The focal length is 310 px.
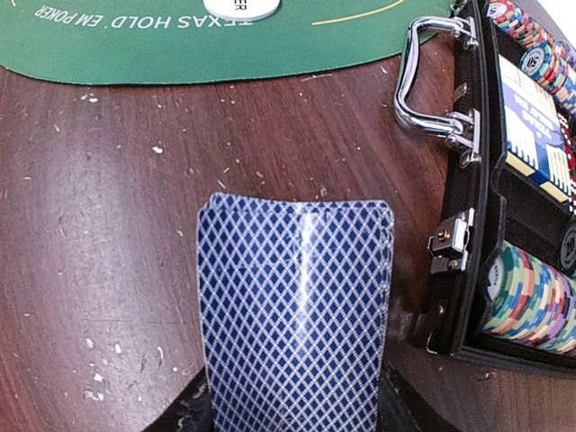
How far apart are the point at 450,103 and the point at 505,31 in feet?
0.366

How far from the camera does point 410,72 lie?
0.487 feet

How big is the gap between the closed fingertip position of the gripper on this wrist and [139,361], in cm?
6.4

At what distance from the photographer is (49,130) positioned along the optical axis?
118 millimetres

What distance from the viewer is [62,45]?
129mm

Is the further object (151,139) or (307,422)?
(151,139)

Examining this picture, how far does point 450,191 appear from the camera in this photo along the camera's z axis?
0.139 metres

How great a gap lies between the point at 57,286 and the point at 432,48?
0.259 meters

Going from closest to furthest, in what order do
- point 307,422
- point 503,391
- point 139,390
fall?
point 307,422
point 139,390
point 503,391

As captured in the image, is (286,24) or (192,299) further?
(286,24)

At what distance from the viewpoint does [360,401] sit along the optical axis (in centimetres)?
7.7

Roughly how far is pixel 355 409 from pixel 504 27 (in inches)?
10.94

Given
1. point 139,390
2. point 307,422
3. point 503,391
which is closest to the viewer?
point 307,422

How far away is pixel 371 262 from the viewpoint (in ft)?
0.280

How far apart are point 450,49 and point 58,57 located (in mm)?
260

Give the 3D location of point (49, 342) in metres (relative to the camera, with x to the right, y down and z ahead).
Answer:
(-0.104, 0.055, 0.095)

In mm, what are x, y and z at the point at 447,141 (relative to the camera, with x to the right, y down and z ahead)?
(73, -34, 128)

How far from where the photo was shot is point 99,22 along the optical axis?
13.7 cm

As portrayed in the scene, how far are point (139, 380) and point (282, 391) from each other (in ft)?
0.212

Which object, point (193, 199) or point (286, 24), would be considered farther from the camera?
point (286, 24)

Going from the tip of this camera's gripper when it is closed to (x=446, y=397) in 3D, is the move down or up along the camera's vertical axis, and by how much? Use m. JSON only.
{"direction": "down", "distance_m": 0.035}

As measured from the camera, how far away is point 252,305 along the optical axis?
0.266ft

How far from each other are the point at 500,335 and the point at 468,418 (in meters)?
0.062

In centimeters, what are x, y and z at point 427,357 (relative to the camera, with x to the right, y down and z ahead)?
(6.2, 6.7, 12.1)

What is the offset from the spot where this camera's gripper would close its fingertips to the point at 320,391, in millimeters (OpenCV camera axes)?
(7, -4, -14)

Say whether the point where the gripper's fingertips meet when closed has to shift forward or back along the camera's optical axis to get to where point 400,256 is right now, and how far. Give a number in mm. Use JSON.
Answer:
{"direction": "forward", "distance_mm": 40}

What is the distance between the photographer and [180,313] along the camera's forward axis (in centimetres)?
11.0
